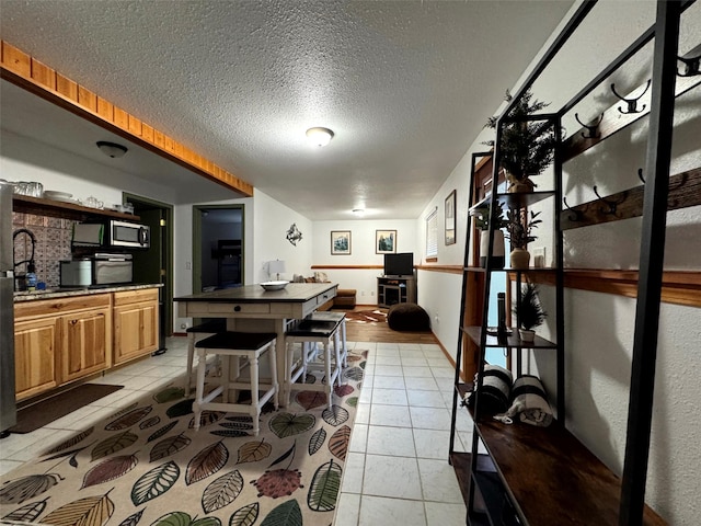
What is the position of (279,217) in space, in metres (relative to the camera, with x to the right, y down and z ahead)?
(-1.32, -0.85, 5.13)

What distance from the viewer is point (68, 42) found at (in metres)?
1.41

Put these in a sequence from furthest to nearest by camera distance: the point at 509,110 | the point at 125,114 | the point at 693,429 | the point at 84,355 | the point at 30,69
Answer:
1. the point at 84,355
2. the point at 125,114
3. the point at 30,69
4. the point at 509,110
5. the point at 693,429

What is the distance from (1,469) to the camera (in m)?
1.48

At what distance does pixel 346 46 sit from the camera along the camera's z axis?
1.41 meters

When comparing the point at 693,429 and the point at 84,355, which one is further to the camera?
the point at 84,355

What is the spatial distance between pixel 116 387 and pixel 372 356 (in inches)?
99.5

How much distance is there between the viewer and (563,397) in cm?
113

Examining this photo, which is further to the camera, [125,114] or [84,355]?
[84,355]

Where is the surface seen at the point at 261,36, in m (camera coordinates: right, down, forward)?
(-0.44, -1.11, 1.35)

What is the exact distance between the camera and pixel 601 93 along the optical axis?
102 centimetres

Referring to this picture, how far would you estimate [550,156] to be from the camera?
1.21 m

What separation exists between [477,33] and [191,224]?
167 inches

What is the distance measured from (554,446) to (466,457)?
670 millimetres

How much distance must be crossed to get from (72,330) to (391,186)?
382 centimetres

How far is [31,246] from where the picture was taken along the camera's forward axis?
2473 millimetres

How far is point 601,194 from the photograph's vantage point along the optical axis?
1.00 metres

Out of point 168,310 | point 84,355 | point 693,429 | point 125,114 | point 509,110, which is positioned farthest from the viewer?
point 168,310

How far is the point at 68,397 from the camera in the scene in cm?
230

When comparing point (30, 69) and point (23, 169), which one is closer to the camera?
point (30, 69)

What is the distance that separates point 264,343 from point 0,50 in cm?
210

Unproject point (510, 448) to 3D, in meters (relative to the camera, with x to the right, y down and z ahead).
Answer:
(0.58, 0.67, 1.00)

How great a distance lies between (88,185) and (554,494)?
4.29 m
